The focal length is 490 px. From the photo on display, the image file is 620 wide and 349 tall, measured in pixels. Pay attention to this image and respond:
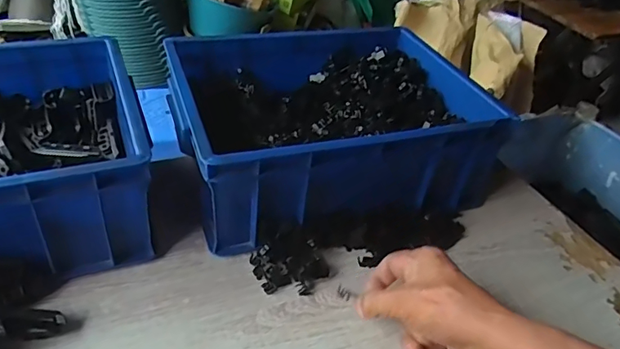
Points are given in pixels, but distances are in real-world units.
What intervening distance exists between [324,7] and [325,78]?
67.84 inches

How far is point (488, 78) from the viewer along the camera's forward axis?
1.38m

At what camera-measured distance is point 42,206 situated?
398mm

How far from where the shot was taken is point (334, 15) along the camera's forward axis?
2.29m

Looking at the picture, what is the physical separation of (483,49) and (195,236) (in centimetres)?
118.7

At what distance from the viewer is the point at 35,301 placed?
1.426 feet

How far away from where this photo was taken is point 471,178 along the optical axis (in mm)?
560

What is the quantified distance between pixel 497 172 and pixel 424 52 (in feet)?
0.60

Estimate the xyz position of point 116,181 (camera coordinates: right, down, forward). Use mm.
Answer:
(-163, 6, 413)

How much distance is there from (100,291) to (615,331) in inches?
19.24

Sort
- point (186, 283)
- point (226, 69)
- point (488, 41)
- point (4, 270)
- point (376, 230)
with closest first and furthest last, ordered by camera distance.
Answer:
point (4, 270) < point (186, 283) < point (376, 230) < point (226, 69) < point (488, 41)

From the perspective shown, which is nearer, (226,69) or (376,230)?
(376,230)

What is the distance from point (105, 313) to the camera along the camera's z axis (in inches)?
17.10

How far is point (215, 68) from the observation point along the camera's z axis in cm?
62.5

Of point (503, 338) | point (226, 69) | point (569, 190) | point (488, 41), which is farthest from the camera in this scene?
point (488, 41)

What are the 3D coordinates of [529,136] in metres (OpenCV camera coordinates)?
(0.431, -0.075, 0.971)

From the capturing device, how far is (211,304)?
0.45m

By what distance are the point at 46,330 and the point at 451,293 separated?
32.2cm

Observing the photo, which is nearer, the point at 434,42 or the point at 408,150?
the point at 408,150

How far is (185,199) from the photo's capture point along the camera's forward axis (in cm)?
55.6

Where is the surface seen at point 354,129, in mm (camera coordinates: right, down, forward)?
(50, -50, 555)

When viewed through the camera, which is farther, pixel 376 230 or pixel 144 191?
pixel 376 230

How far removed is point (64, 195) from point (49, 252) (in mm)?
67
